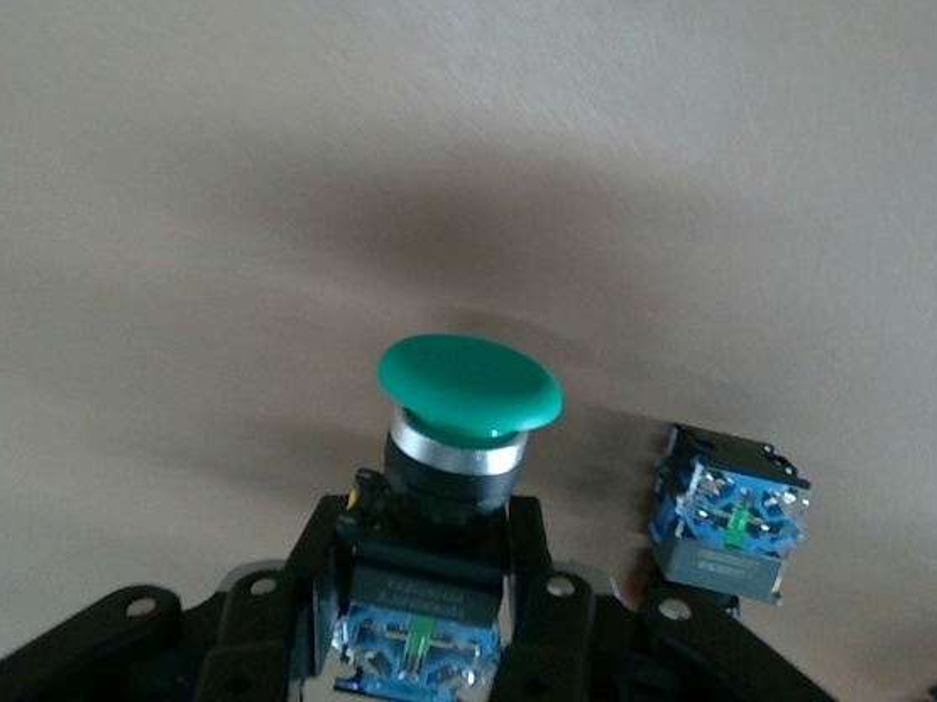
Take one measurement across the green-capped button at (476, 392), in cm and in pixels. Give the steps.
Real span ≈ 3.9 cm
Edge pixels: (381, 356), (552, 421)
Span in pixels = sqrt((552 - 381)^2 + (421 - 356)^2) = 183 px
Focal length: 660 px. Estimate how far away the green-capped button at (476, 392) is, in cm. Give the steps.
Distance from the camera = focal length * real span / span in pixels = 660 * 3.9 / 183 = 14.1 cm
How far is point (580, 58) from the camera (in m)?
0.18
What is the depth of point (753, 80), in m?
0.18
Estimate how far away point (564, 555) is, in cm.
22.1
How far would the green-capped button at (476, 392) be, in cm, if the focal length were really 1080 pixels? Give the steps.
Distance from the camera = focal length * real span / span in pixels = 1080 * 3.9 / 183 = 23.0 cm
